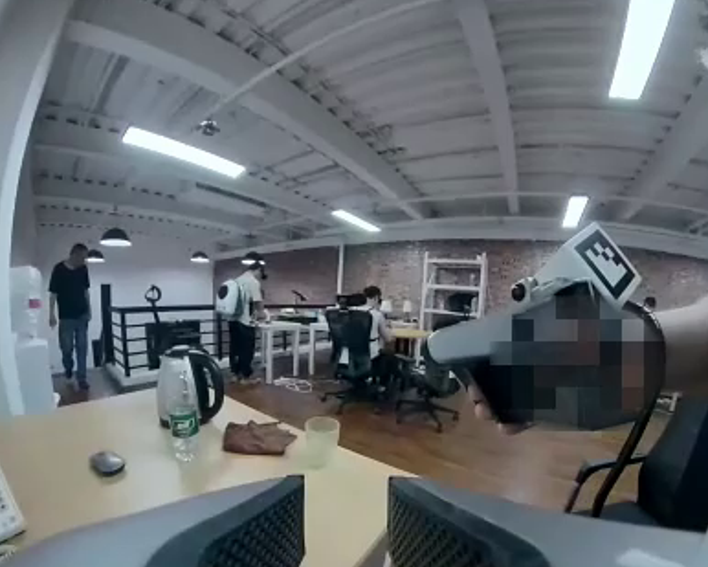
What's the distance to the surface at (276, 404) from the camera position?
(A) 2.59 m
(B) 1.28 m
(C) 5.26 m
A
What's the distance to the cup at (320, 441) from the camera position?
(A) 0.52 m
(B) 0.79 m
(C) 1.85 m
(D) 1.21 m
A
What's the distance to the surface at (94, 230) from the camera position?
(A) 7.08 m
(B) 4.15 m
B
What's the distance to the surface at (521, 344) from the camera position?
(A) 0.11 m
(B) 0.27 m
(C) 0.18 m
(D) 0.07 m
C
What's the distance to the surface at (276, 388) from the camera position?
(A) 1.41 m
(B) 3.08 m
B
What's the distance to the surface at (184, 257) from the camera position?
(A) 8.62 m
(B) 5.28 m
B
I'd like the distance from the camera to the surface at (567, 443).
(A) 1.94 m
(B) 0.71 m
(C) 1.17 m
A
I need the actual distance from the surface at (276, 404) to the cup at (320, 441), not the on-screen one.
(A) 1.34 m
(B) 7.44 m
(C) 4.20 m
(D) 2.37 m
D
